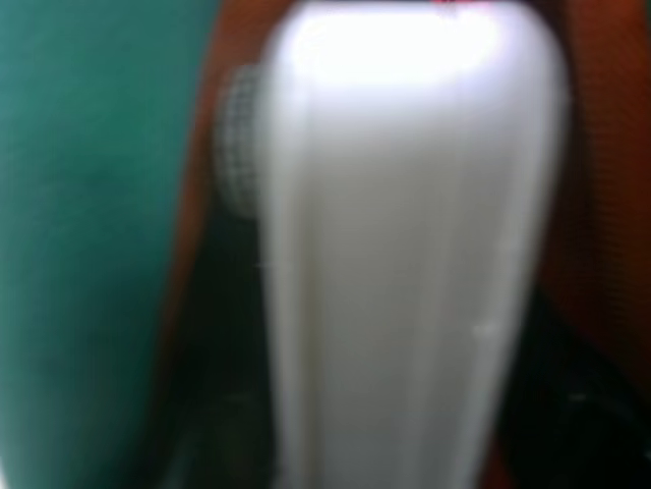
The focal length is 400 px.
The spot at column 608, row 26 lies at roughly 6 centimetres from the camera.
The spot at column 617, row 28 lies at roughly 5 centimetres from the camera.
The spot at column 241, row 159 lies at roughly 6 centimetres from the camera.
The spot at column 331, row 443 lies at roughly 6 centimetres from the camera.
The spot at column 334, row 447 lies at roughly 6 centimetres from the camera.
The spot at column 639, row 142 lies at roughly 6 centimetres from the camera.
